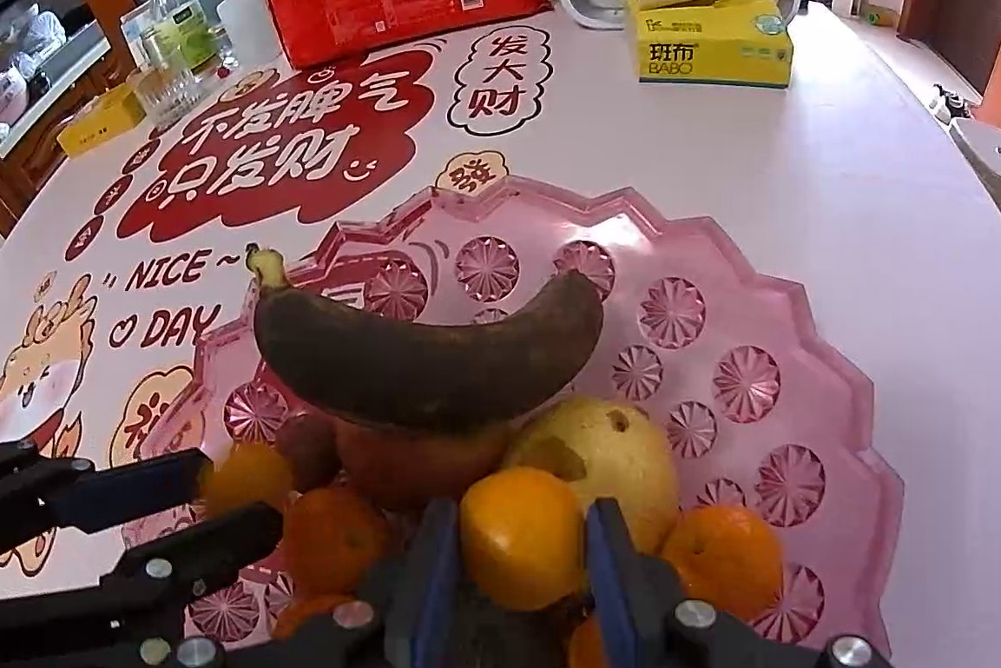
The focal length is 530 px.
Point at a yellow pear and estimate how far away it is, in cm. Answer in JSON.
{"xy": [607, 455], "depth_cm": 16.3}
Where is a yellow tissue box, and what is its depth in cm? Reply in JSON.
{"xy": [711, 47], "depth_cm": 34.1}
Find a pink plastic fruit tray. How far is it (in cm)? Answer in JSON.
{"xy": [798, 351], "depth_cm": 17.3}
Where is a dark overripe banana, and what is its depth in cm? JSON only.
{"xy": [424, 360], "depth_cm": 15.6}
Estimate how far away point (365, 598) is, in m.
0.08
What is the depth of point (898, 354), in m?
0.23
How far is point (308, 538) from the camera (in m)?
0.17
